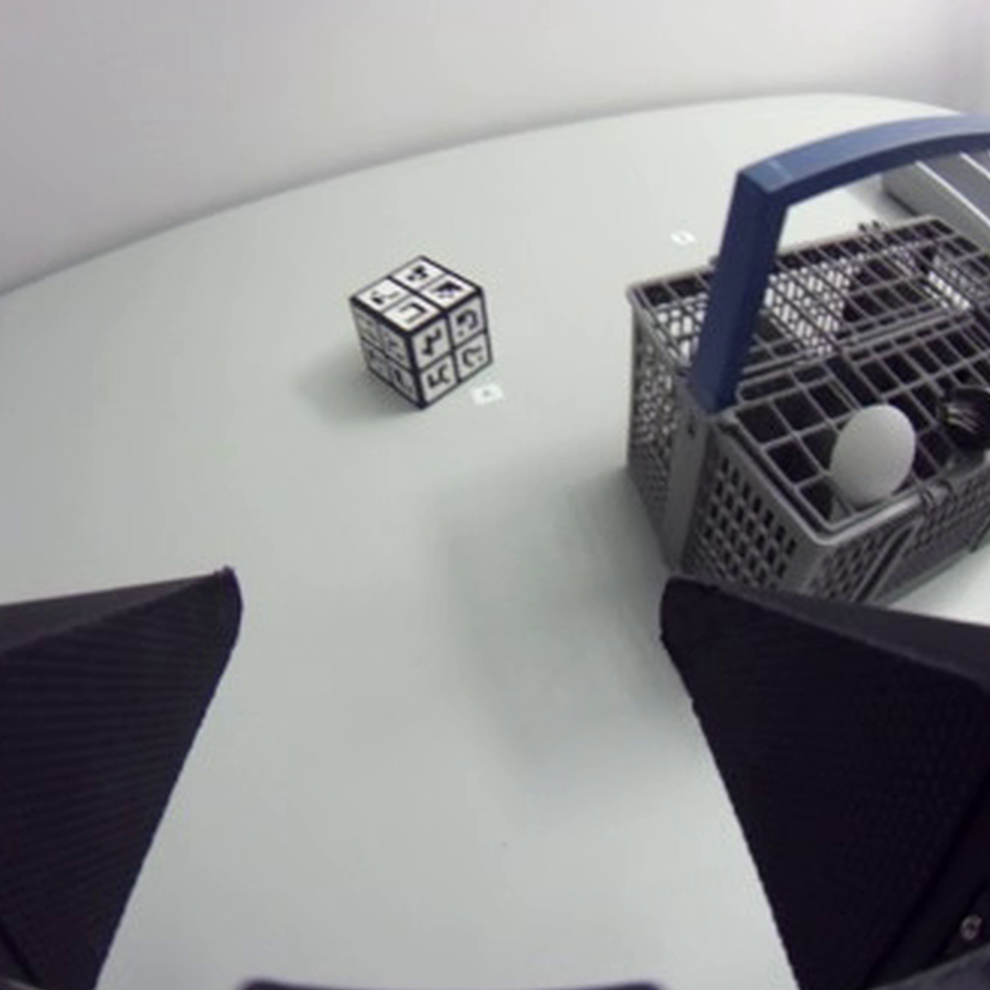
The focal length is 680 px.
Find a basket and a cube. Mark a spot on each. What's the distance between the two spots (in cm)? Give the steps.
Basket: pixel (744, 495), depth ≈ 23.3 cm
Cube: pixel (428, 332), depth ≈ 39.5 cm
Gap across the image ≈ 14.3 cm
Depth gap = 39.5 - 23.3 = 16.2 cm
Total distance = √(gap across the image² + depth gap²) = √(14.3² + 16.2²) = 21.6 cm
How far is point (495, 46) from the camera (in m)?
0.641
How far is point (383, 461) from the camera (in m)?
0.402
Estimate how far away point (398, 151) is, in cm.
69.9
